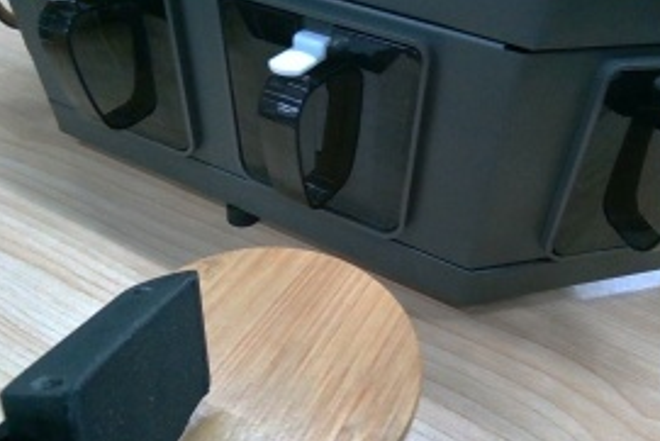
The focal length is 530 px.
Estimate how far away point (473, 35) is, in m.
0.153
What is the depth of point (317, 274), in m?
0.123
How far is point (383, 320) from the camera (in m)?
0.113
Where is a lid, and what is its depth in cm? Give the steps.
Location: (293, 376)
Endpoints: (213, 379), (412, 413)
Apparent span = √((412 − 213)² + (413 − 379)²) = 202 px
Physical span ≈ 3.6 cm
Distance from the camera = focal length × physical span ÷ apparent span = 530 × 3.6 ÷ 202 = 9.4 cm
